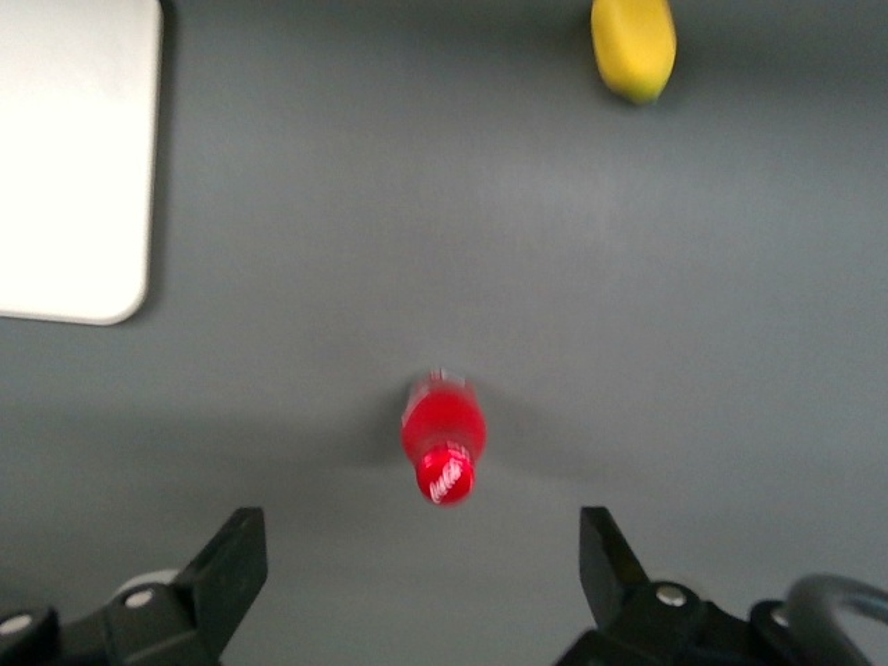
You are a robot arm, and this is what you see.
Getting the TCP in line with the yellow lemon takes 13.6 centimetres right and 23.5 centimetres up.
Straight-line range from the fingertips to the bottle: 14.2 centimetres.
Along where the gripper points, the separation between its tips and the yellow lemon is 24.7 centimetres.
